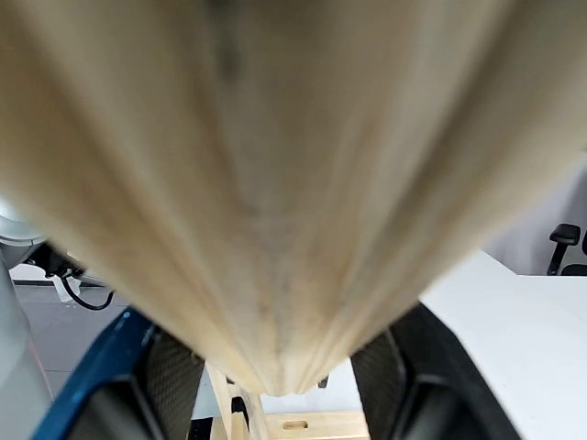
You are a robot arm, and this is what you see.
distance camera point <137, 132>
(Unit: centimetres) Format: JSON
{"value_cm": 6.8}
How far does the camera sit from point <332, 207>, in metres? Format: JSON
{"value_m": 0.065}
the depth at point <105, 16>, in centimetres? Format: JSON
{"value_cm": 6.4}
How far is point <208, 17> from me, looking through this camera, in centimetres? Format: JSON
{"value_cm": 6.0}
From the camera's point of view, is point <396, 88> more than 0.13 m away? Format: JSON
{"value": false}
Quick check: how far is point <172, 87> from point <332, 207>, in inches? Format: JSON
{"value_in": 1.8}
